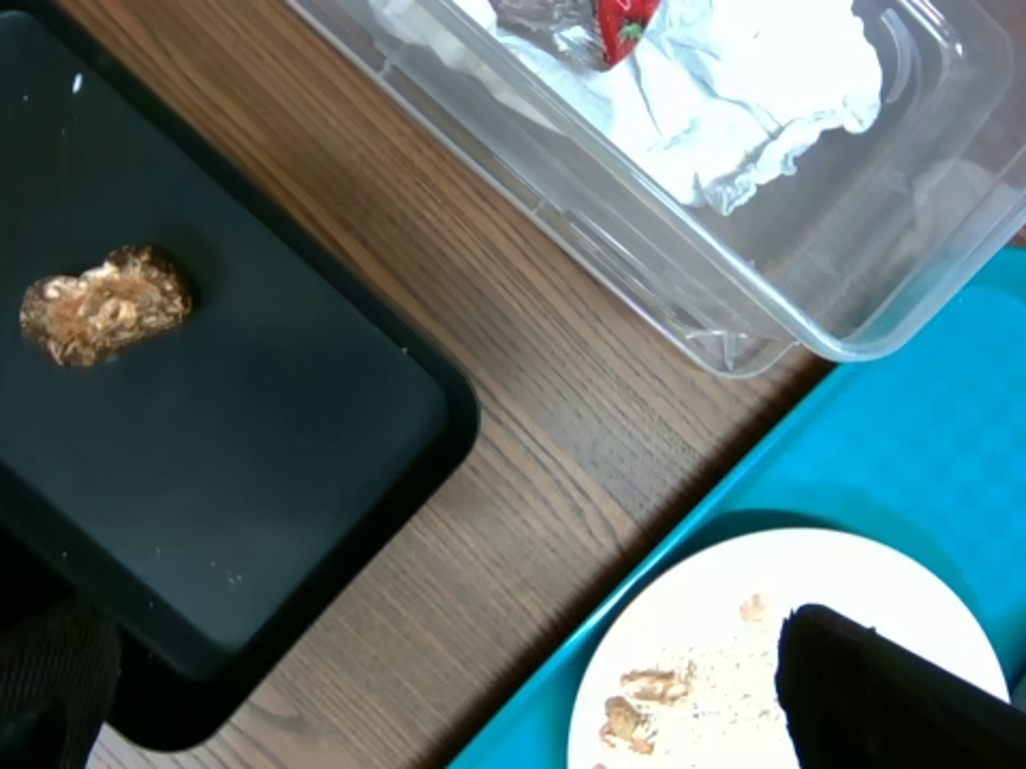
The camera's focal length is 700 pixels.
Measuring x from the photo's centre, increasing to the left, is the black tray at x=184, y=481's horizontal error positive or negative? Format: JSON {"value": "positive"}
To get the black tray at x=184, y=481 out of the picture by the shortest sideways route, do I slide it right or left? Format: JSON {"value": "left"}
